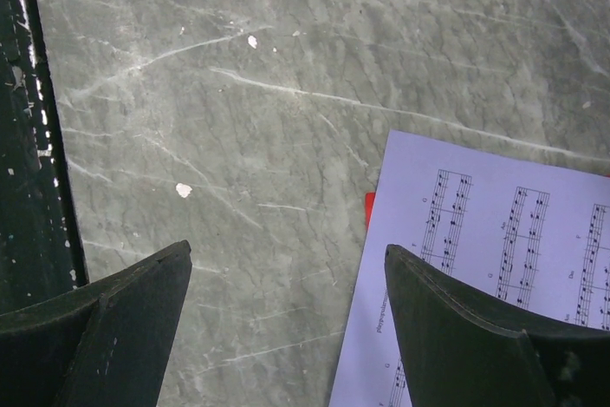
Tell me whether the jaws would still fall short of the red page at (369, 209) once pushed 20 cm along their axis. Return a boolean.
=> false
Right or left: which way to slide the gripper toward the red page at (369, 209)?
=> right
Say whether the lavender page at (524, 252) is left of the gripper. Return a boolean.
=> false
